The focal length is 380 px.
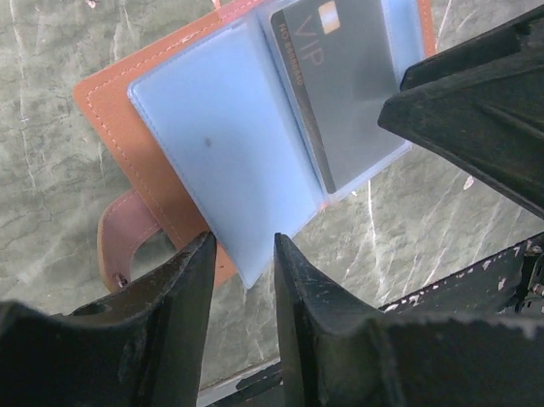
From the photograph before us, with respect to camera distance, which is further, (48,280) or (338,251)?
(338,251)

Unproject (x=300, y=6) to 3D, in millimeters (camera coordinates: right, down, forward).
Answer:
(11, -76, 145)

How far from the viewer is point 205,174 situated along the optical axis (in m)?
0.143

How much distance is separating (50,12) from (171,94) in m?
0.044

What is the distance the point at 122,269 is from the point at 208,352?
0.074 m

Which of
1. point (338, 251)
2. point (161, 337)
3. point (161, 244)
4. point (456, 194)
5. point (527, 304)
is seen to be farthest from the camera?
point (527, 304)

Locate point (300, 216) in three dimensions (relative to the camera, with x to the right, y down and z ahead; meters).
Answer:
(0.013, 0.006, 0.179)

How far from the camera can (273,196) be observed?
16.6 cm

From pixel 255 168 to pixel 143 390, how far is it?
0.106m

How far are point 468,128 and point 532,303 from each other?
0.999 feet

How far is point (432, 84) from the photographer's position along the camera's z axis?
0.140 m

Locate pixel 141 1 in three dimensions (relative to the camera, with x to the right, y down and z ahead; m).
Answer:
(-0.045, -0.069, 0.126)

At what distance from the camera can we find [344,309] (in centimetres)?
7.7

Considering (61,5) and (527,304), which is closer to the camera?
(61,5)

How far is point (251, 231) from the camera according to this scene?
0.534 feet

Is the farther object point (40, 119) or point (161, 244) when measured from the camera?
point (161, 244)

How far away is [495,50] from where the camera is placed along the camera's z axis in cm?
15.7

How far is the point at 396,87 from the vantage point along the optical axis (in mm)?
182

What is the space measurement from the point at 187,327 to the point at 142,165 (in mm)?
73

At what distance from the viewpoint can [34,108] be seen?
121 millimetres

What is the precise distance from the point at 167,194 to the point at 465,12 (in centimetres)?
18.6

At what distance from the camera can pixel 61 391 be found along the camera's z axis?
0.038 meters

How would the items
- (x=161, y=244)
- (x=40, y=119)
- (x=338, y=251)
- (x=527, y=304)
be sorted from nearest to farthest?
(x=40, y=119) < (x=161, y=244) < (x=338, y=251) < (x=527, y=304)
